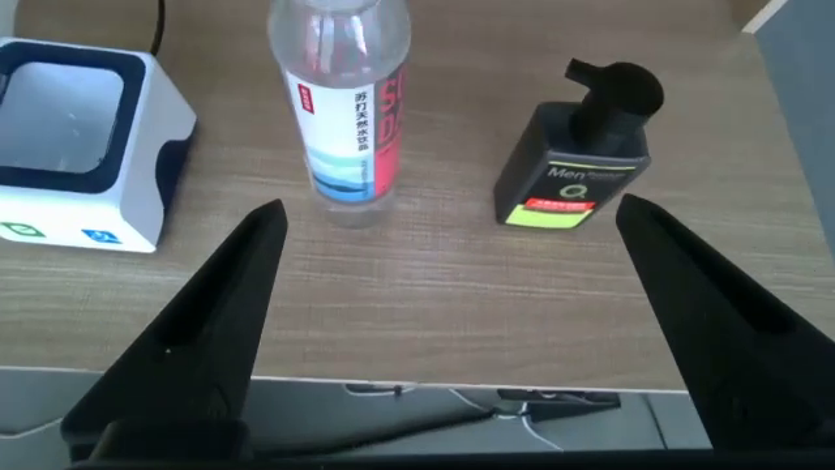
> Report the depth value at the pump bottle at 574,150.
8.9 inches, roughly.
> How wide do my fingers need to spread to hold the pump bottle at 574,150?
Close to 2.7 inches.
